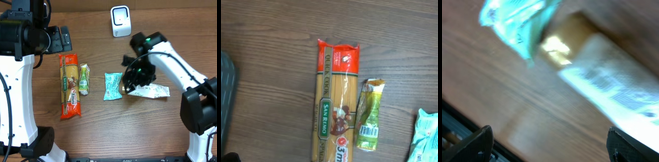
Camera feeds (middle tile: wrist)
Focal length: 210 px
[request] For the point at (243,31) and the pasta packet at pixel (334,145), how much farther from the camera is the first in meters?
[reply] 0.076 metres
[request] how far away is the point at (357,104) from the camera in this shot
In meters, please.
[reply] 0.422 metres
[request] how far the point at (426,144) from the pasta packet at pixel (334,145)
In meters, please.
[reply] 0.185 metres
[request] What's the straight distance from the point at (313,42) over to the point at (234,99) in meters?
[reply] 0.205 metres
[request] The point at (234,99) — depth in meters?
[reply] 0.458 metres
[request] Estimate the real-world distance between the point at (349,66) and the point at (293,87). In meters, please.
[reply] 0.130 metres
